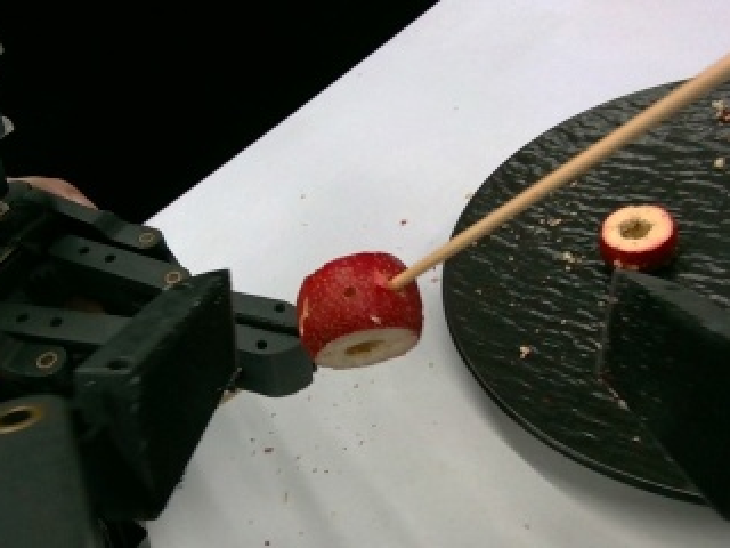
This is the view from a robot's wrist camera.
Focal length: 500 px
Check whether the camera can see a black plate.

Yes.

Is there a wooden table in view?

No.

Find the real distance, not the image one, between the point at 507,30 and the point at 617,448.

38.2 cm.

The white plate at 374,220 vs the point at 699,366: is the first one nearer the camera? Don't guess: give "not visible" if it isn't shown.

not visible

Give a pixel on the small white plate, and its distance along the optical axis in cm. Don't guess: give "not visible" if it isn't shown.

not visible

